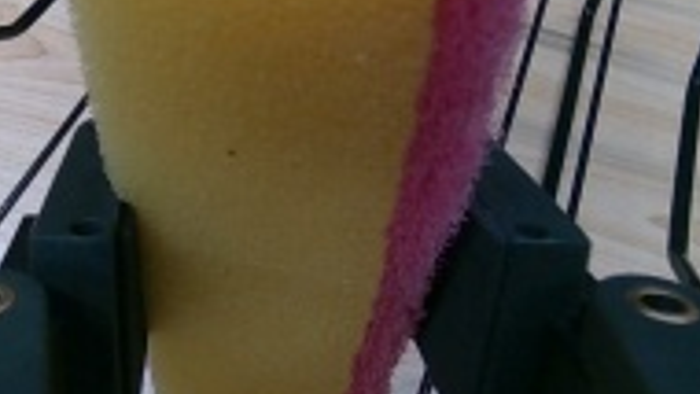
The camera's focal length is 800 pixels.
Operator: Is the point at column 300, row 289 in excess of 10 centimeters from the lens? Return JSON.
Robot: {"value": false}
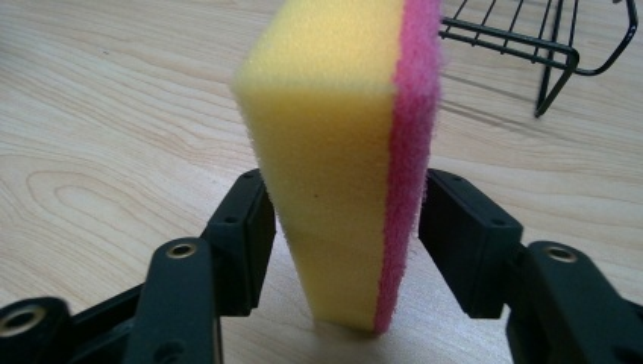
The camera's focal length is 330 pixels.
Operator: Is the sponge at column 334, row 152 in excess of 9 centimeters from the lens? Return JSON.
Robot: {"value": false}
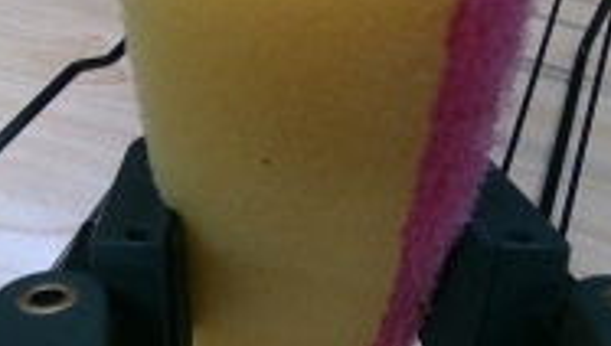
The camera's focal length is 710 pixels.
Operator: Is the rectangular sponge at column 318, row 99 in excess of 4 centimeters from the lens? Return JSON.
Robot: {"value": true}
